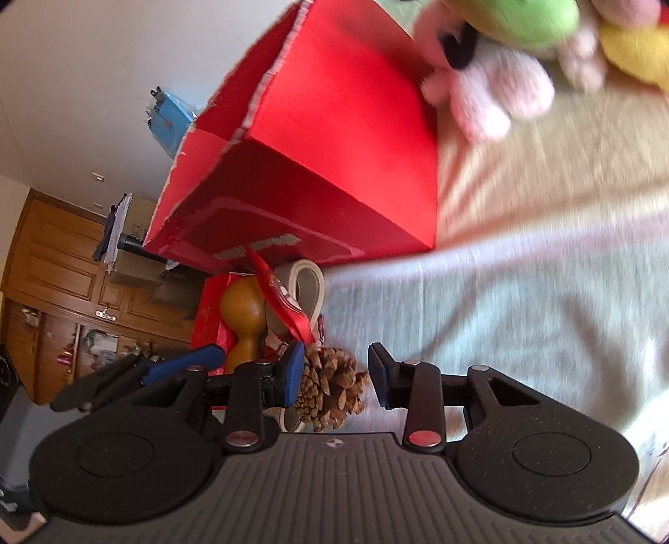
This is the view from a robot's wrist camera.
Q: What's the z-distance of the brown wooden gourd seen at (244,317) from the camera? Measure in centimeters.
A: 23.9 cm.
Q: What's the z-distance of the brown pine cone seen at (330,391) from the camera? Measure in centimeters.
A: 15.1 cm.
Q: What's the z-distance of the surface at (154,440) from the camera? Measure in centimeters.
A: 4.8 cm.
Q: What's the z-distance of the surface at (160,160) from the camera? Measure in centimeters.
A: 130.1 cm.
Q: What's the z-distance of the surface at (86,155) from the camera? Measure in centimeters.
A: 131.3 cm.
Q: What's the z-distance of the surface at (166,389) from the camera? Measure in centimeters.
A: 7.4 cm.
